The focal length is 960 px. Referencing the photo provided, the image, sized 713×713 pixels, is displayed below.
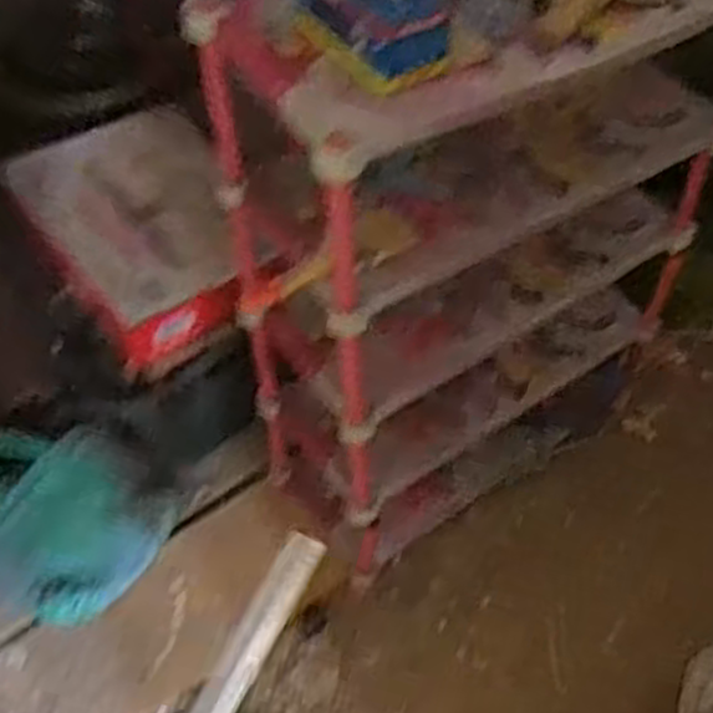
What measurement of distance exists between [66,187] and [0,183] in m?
0.097

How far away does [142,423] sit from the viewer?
1.660 meters

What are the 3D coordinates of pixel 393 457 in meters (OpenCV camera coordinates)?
(0.058, 0.150, 1.406)

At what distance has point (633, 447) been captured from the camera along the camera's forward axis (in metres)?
1.762

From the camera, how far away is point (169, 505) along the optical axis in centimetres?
164.7

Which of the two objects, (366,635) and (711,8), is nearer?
(711,8)

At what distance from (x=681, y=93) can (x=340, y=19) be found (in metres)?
0.503

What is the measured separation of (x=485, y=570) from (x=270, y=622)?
3.265 ft

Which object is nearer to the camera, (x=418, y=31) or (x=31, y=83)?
(x=418, y=31)

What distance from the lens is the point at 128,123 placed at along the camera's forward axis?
170.1 centimetres

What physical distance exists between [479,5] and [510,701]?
40.15 inches

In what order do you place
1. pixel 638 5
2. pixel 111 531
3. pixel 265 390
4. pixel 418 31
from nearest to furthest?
1. pixel 418 31
2. pixel 638 5
3. pixel 265 390
4. pixel 111 531

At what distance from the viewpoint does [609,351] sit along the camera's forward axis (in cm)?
156.5

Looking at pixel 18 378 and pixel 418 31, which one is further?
pixel 18 378

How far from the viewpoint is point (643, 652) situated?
1.487 m

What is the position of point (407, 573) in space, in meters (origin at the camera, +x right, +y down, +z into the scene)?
(0.085, 0.357, 1.556)

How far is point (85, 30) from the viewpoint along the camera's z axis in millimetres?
1652

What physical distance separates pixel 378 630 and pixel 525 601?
0.838ft

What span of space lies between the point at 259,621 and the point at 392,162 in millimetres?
674

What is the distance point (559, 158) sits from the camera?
120.9 cm

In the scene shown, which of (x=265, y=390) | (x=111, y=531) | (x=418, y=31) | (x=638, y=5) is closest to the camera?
(x=418, y=31)

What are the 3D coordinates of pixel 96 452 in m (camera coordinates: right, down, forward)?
(-0.433, 0.169, 1.720)

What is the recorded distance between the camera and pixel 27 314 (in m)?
1.743
